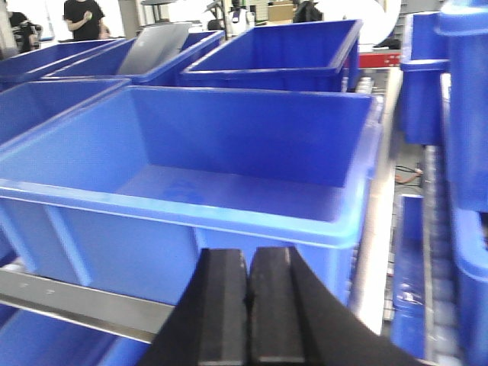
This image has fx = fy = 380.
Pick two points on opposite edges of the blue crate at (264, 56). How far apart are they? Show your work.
Real span ≈ 40.0 cm
Opposite edges: (206, 56), (357, 56)
Apparent span = 357 - 206 = 151 px
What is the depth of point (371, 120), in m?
0.496
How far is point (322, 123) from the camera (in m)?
0.620
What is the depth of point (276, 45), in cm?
116.3
